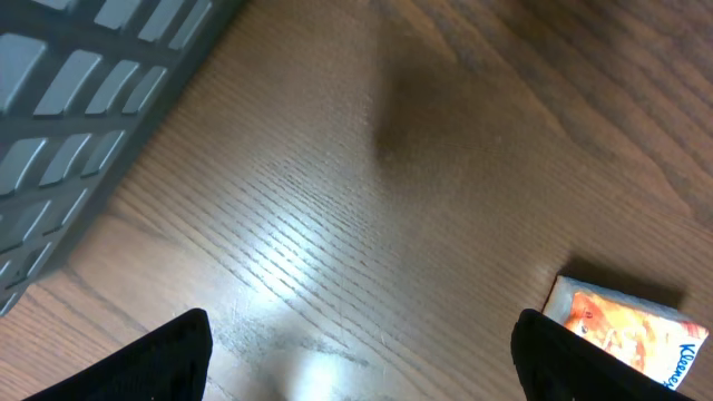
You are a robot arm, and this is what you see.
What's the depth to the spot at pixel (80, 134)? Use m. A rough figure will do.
0.14 m
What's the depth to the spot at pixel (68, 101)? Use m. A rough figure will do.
0.12 m
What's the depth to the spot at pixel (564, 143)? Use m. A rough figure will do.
0.20 m
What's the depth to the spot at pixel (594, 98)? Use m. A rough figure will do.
0.20 m
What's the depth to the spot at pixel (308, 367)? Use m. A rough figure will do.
0.24 m
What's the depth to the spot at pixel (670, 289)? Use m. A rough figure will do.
0.21 m
